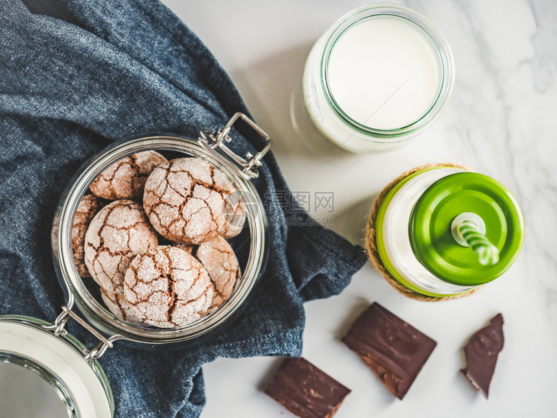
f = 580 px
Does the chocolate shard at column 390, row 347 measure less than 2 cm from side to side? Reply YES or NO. NO
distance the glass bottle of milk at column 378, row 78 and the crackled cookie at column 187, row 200 14.2 cm
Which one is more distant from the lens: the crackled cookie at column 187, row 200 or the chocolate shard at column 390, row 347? the chocolate shard
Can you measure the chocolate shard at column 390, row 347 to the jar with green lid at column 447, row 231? 12.7 cm
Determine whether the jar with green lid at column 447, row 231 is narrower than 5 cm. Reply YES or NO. NO
